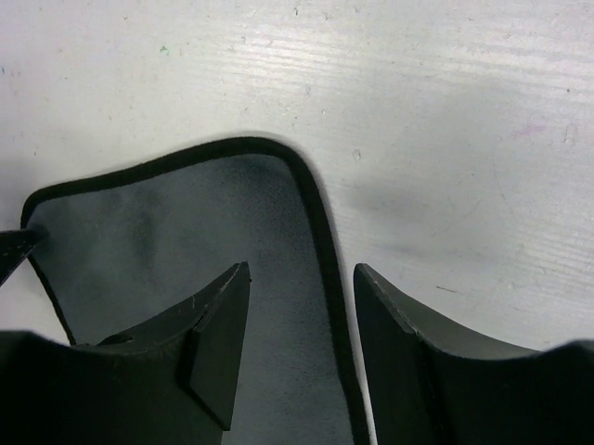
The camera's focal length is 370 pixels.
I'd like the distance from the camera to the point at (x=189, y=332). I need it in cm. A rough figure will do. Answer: Estimated at 8cm.
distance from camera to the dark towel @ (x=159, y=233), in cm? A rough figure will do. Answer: It's roughly 26cm from the lens.
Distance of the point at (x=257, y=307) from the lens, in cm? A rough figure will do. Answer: 24cm, roughly.
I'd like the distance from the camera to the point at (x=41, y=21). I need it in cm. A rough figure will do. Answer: Roughly 24cm from the viewpoint.
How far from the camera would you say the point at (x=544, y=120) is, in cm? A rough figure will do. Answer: Roughly 15cm.
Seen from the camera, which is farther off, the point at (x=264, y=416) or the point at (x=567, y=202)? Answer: That would be the point at (x=264, y=416).
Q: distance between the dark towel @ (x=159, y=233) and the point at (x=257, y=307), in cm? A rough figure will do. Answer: They're about 9cm apart.
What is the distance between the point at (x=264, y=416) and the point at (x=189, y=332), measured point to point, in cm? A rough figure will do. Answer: About 23cm.
